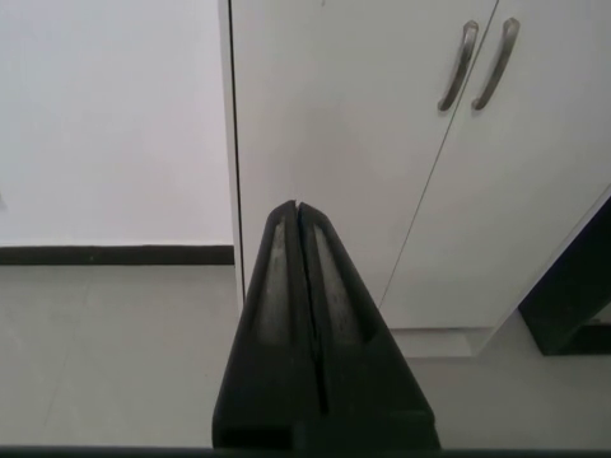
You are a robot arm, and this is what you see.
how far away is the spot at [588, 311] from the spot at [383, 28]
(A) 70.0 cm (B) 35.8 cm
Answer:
(A) 70.0 cm
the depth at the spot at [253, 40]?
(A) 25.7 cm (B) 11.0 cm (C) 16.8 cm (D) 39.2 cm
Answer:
(D) 39.2 cm
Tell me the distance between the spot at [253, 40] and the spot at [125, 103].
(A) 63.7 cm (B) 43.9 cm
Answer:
(B) 43.9 cm
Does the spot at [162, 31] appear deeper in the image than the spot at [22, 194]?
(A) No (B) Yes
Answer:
(A) No
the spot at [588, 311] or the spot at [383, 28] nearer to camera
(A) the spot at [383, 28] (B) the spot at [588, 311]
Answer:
(A) the spot at [383, 28]
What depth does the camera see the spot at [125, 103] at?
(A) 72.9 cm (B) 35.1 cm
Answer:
(A) 72.9 cm
